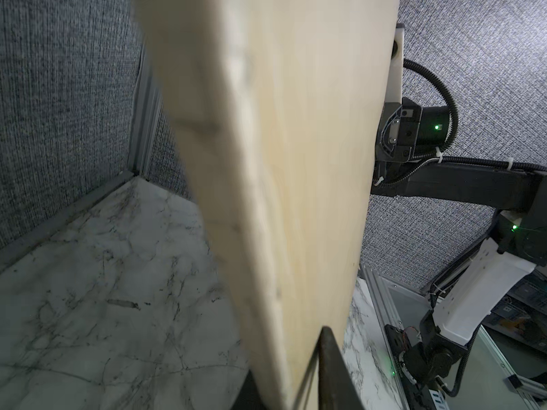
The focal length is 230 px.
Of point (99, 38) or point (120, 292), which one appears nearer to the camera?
point (120, 292)

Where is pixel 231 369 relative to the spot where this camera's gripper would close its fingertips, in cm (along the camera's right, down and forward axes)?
(-7.1, 18.2, 25.5)

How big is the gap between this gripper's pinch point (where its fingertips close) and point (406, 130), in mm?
311

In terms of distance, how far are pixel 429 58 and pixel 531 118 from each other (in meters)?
0.289

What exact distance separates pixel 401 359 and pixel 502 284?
0.266 m

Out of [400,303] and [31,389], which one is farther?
[400,303]

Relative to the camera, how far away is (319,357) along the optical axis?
0.242 feet

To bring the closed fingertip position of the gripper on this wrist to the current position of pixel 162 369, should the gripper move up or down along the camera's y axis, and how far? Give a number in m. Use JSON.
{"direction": "down", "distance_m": 0.154}

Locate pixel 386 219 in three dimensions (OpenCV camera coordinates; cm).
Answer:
(33.6, 4.1, 65.3)

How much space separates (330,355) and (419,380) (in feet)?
1.846

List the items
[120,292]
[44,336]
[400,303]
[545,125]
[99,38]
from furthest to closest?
[400,303] → [545,125] → [99,38] → [120,292] → [44,336]

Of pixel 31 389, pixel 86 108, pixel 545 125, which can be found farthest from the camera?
pixel 545 125

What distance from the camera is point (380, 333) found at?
1.806 ft

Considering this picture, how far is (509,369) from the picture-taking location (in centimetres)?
66.6

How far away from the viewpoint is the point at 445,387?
46.0cm

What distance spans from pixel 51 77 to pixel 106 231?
0.225 m

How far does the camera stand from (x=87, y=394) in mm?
269

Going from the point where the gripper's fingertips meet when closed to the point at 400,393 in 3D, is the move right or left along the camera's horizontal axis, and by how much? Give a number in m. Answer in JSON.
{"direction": "right", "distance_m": 0.257}

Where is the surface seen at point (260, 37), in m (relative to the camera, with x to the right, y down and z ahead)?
(-0.002, -0.024, 0.036)

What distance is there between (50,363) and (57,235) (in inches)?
7.35

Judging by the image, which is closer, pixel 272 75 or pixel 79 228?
pixel 272 75

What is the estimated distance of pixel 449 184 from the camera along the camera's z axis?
33.1 cm

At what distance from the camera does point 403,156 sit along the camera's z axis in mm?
318

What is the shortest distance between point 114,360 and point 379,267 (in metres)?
0.699

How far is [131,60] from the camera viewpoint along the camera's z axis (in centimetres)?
48.4

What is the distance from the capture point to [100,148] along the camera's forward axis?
497 millimetres

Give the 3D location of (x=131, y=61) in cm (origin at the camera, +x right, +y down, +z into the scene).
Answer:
(-28.0, -26.7, 48.5)
